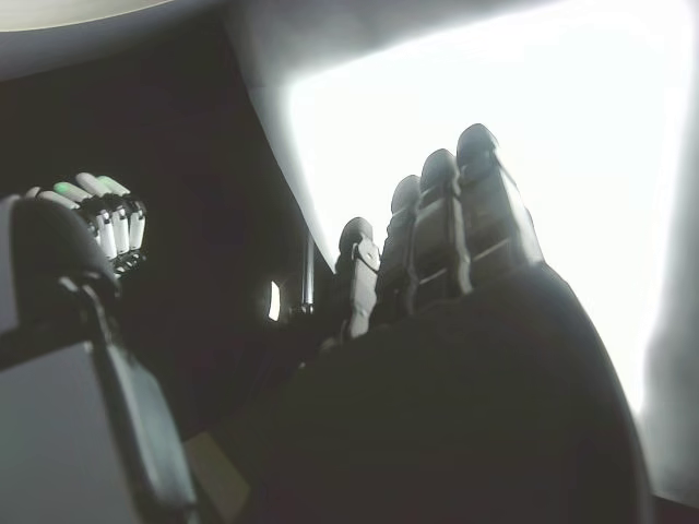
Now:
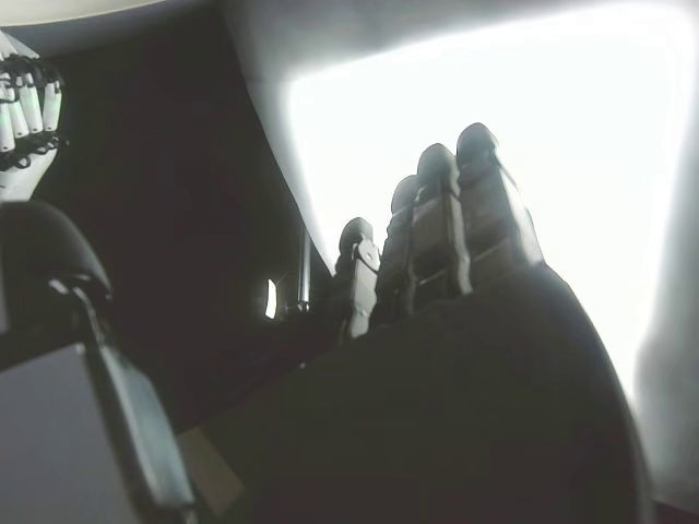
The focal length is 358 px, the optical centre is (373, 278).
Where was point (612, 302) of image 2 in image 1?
[617, 295]
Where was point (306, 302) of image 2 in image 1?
[310, 304]
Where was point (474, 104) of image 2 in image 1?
[471, 98]
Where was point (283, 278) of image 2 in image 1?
[287, 280]
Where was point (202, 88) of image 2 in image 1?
[204, 94]
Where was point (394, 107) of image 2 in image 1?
[392, 105]
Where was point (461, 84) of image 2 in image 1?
[458, 79]
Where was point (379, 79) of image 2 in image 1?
[376, 77]
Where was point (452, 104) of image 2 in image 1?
[449, 99]
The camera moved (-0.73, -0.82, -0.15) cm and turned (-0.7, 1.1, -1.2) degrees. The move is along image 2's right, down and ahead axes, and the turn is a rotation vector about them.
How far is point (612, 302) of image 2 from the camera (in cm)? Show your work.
In image 1: (617, 295)
Lens distortion: small
Corrected for the turn = (617, 295) rotated by (0.7, -1.1, 1.2) degrees = (607, 295)
Disparity in y = 295 - 302 = -7 px, too small to triangulate
Depth ≈ 42.7 cm
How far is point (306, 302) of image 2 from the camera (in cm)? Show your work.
In image 1: (310, 304)
Lens distortion: small
Corrected for the turn = (310, 304) rotated by (0.7, -1.1, 1.2) degrees = (302, 298)
Disparity in x = 302 - 306 = -4 px, too small to triangulate
Depth ≈ 75.0 cm
